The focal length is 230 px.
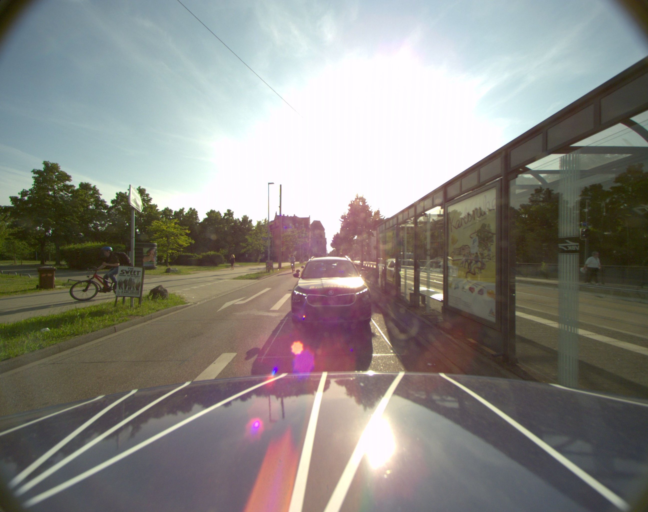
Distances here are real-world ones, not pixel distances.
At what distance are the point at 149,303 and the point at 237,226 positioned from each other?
5229 centimetres

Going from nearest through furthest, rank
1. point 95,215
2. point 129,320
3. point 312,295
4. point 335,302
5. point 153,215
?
point 335,302, point 312,295, point 129,320, point 95,215, point 153,215

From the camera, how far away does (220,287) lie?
12.2m

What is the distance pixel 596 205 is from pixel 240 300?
88.3 feet

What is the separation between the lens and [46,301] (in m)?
7.71

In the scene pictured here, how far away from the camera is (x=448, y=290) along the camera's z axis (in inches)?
151

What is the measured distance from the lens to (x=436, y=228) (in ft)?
25.6

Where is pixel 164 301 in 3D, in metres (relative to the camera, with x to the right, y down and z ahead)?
(-5.36, 1.43, 7.60)

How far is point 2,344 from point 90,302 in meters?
3.81

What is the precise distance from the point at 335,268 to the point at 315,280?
969mm

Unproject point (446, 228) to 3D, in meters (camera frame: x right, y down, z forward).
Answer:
(2.07, -0.51, 3.88)

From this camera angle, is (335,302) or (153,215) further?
(153,215)

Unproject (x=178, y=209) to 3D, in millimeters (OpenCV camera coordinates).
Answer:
(-32959, -10950, 51252)

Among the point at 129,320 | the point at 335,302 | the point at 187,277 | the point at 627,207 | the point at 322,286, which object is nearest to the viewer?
the point at 335,302

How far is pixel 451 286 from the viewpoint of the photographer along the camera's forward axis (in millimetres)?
3747

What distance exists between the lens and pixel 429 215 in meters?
4.63

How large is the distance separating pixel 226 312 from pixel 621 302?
561 inches

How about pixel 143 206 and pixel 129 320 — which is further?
pixel 143 206

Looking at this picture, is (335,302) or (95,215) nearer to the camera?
(335,302)

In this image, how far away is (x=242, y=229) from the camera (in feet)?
192

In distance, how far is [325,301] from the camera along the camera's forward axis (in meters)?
4.33

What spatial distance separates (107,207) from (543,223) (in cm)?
7317

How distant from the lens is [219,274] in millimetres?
19210
